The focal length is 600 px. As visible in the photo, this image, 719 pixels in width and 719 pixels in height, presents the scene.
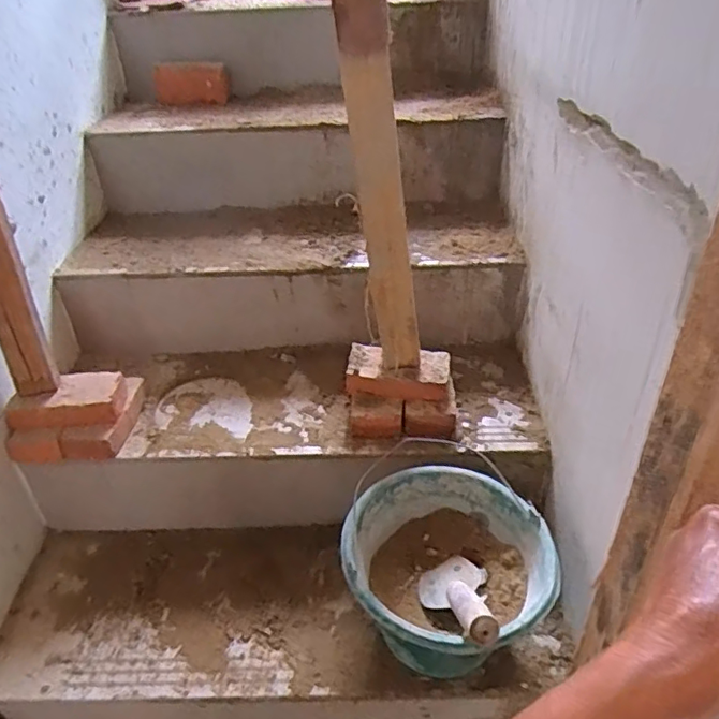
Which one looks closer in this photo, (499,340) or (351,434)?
(351,434)

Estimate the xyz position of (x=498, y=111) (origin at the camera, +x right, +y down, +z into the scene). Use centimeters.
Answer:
(26.5, -47.4, 114.4)

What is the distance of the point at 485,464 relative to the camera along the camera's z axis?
0.903 meters

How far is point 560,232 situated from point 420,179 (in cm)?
41.5

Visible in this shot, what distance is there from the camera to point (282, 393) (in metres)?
1.020

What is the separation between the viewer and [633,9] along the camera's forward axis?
1.928 ft

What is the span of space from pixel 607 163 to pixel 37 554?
0.973m

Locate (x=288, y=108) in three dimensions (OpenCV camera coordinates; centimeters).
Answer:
(-14.4, -50.4, 120.5)

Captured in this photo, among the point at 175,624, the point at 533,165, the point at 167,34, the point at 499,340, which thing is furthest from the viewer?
the point at 167,34

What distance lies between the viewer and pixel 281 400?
1.004 m

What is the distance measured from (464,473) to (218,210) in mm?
721

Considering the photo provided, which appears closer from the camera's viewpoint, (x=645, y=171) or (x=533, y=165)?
(x=645, y=171)

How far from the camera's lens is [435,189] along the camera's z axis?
120.0 centimetres

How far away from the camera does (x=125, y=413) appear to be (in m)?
0.927

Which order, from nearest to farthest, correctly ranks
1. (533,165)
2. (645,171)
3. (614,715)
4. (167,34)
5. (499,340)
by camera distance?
(614,715) < (645,171) < (533,165) < (499,340) < (167,34)

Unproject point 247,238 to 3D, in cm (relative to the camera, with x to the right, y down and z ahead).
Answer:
(-21.0, -22.6, 112.2)

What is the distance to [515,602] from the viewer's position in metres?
0.773

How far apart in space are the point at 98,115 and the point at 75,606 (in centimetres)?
90.9

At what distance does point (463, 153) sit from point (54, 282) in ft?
2.576

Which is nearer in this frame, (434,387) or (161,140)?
(434,387)

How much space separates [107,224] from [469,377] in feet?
2.439

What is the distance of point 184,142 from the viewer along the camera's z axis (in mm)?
1159

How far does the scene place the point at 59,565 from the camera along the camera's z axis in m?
0.938
